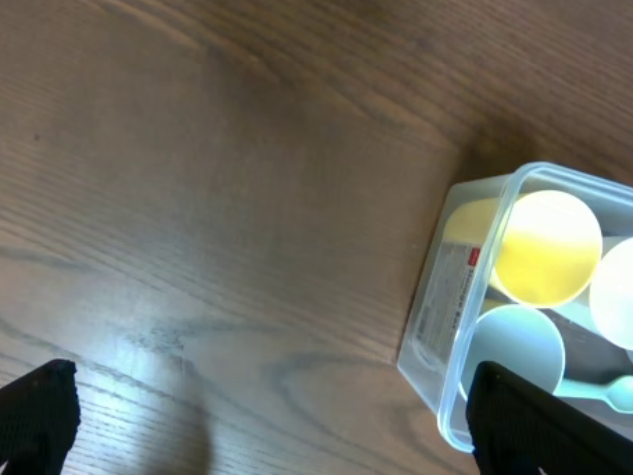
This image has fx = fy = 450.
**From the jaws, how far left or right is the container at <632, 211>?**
Right: 25 centimetres.

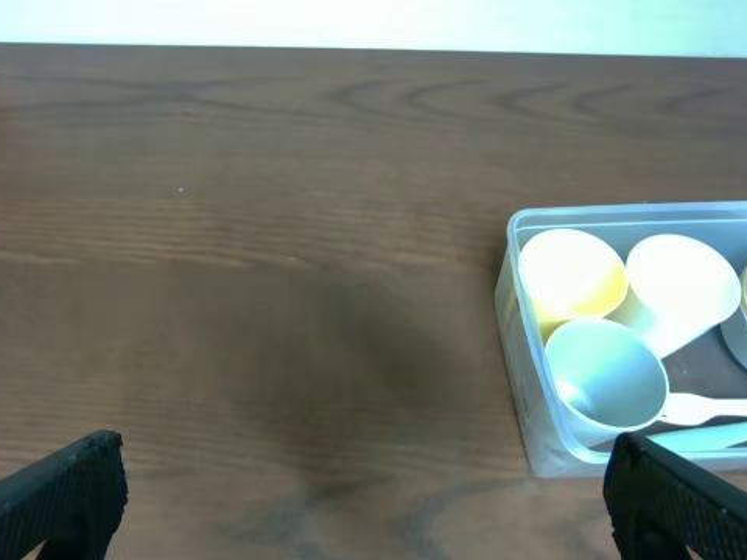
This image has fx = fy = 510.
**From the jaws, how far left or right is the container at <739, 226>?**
Right: 30 centimetres.

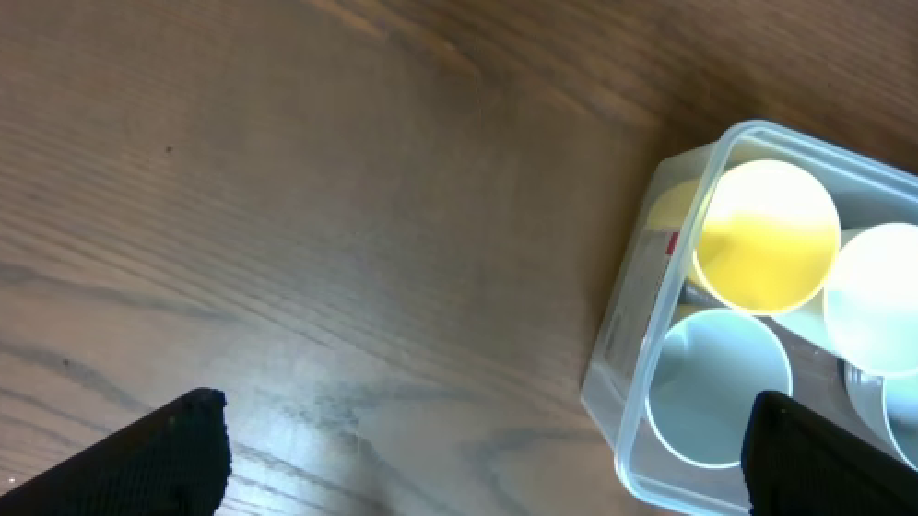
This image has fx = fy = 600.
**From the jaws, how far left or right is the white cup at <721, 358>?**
Right: 13 centimetres.

